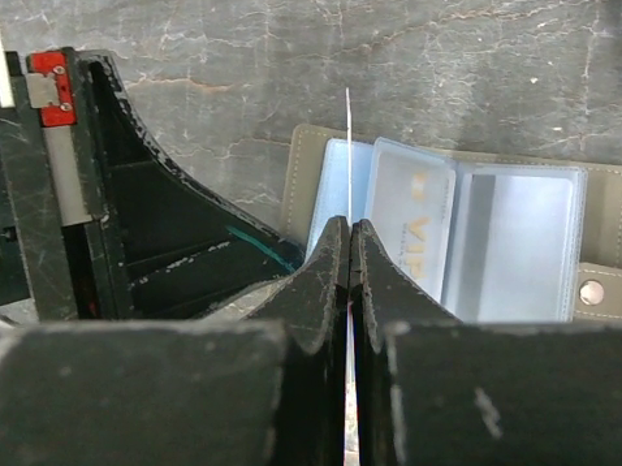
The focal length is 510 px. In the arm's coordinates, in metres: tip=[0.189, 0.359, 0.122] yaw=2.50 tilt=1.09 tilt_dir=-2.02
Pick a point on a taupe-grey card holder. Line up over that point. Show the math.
Taupe-grey card holder: pixel (609, 203)
Spot straight below the gripper: (406, 240)
Gap right in the picture ≈ 0.082 m
Gap up in the picture ≈ 0.015 m
Picture right, in the arm's axes = (cos(yaw), sin(yaw)) = (cos(2.50), sin(2.50)) = (-0.801, 0.598)
Picture up, in the arm's axes = (-sin(yaw), cos(yaw)) = (-0.598, -0.801)
Move = gap right × picture right + gap up × picture up = 0.082 × (-0.801, 0.598) + 0.015 × (-0.598, -0.801) = (-0.075, 0.037) m
New position = tip + move = (0.189, 0.359) + (-0.075, 0.037) = (0.114, 0.396) m
Distance to move = √((-0.075)² + 0.037²) = 0.084 m
Already lined up (within 0.02 m)? 0.084 ≥ 0.02, so no
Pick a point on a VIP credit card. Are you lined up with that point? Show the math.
VIP credit card: pixel (413, 180)
Spot straight below the gripper: (406, 240)
Gap right in the picture ≈ 0.004 m
Gap up in the picture ≈ 0.024 m
Picture right, in the arm's axes = (cos(yaw), sin(yaw)) = (cos(2.50), sin(2.50)) = (-0.801, 0.598)
Picture up, in the arm's axes = (-sin(yaw), cos(yaw)) = (-0.598, -0.801)
Move = gap right × picture right + gap up × picture up = 0.004 × (-0.801, 0.598) + 0.024 × (-0.598, -0.801) = (-0.018, -0.017) m
New position = tip + move = (0.189, 0.359) + (-0.018, -0.017) = (0.171, 0.342) m
Distance to move = √((-0.018)² + (-0.017)²) = 0.025 m
Lined up (within 0.02 m)? 0.025 ≥ 0.02, so no
